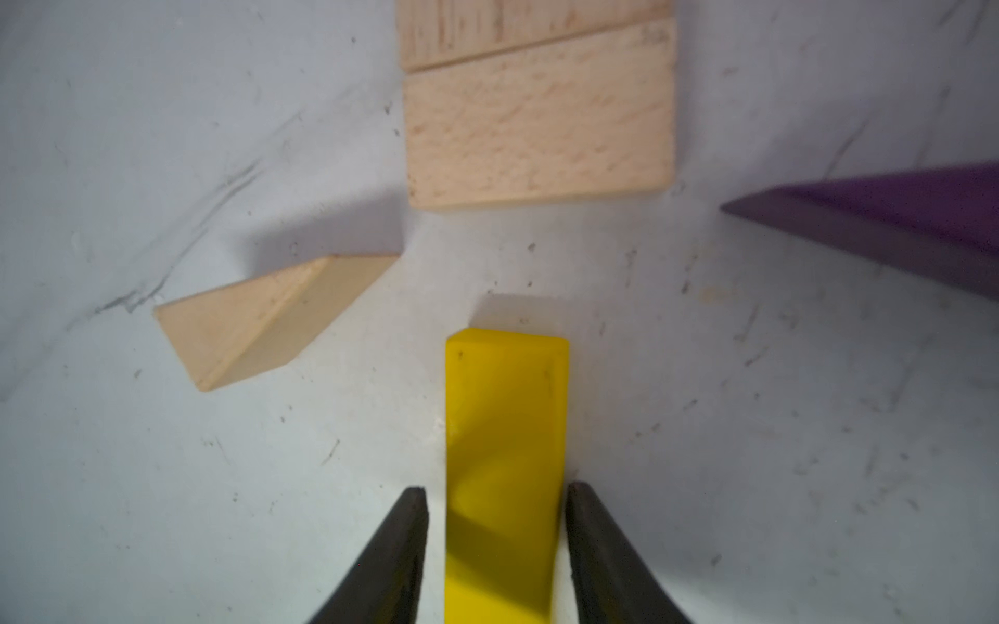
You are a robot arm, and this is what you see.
Q: how far from the yellow bar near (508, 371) are the gripper tips right now
A: approx. 39 millimeters
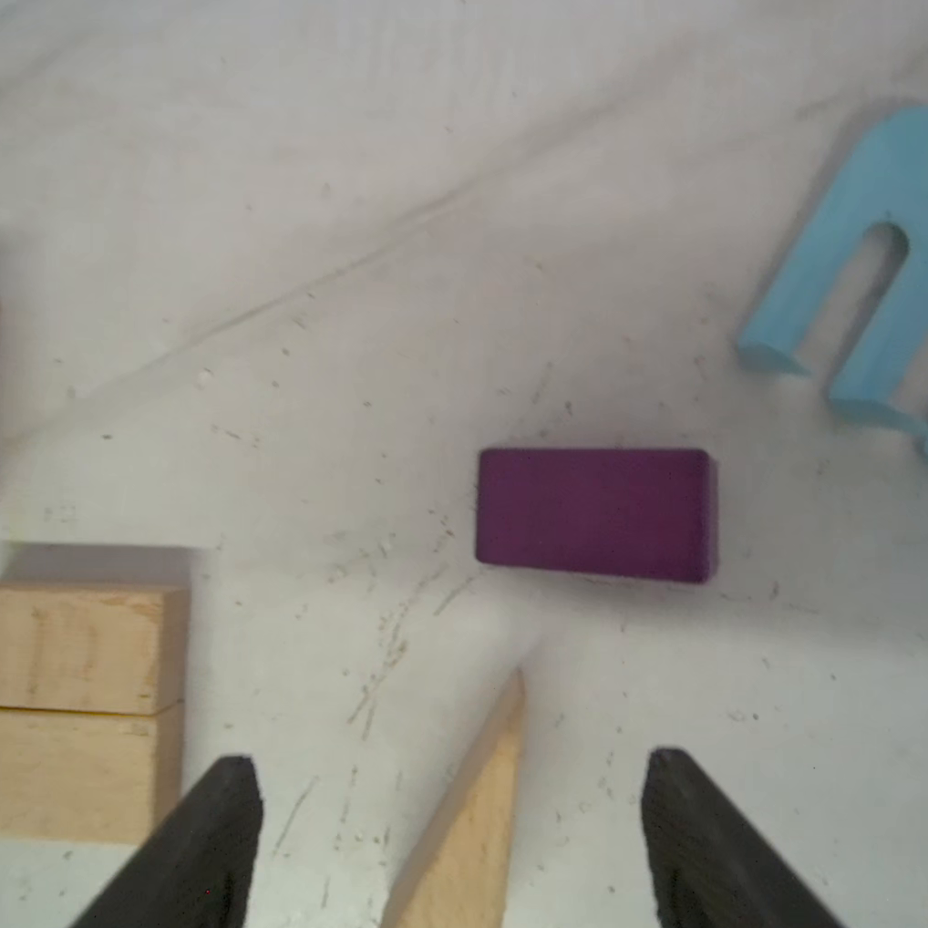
Q: how far from the pale wood rectangular block near (44, 774) are the gripper tips right now
A: approx. 127 millimeters
